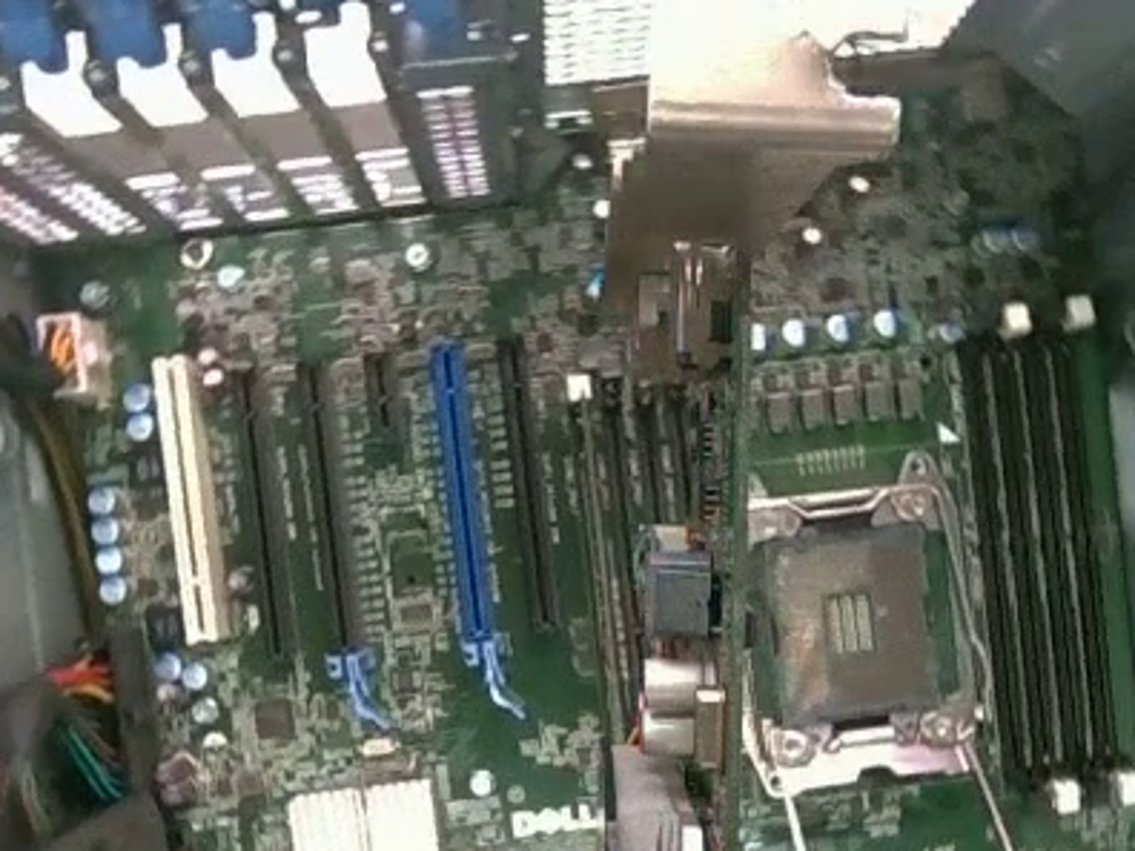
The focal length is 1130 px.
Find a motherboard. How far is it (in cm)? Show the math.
Location: (391, 479)
Endpoints: (152, 673), (1115, 542)
Size in the image = sqrt((1115 - 152)^2 + (673 - 542)^2) = 972 px
Real size ≈ 30.4 cm
Depth = focal length * real size / size in the image = 1130 * 30.4 / 972 = 35.3 cm
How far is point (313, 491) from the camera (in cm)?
34.8
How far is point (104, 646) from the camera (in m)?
0.327
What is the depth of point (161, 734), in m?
0.347
